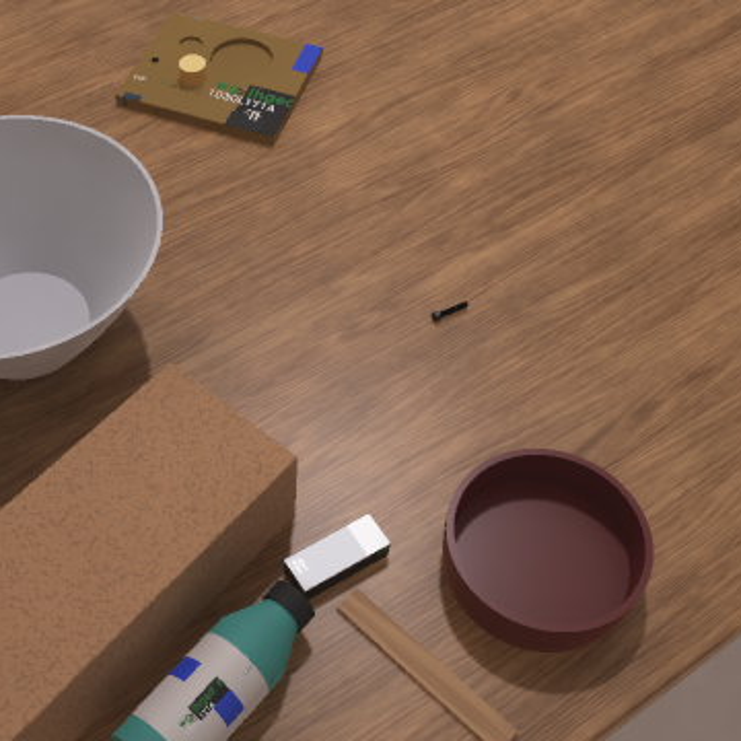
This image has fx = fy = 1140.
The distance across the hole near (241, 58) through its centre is 54 mm.
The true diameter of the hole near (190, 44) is 21 mm.
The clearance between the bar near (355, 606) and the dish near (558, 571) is 34 mm.
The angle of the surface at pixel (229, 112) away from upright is 89 degrees.
